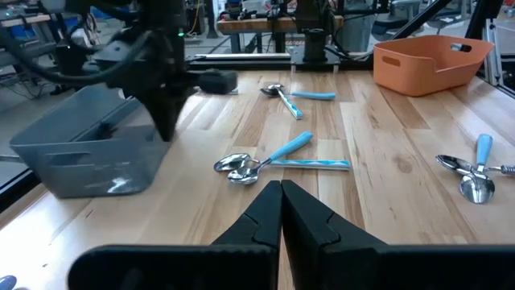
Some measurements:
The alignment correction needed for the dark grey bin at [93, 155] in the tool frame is 18.4 centimetres left and 4.6 centimetres down.
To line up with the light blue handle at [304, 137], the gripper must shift right.
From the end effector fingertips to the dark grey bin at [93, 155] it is 24.4 centimetres.
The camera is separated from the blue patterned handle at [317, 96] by 52.0 centimetres.
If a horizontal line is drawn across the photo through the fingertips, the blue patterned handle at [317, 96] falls above it.
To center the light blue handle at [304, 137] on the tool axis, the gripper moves 5.6 centimetres right and 6.2 centimetres down.
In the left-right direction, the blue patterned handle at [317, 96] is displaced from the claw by 10.4 centimetres right.
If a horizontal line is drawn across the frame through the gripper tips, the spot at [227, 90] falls above it.
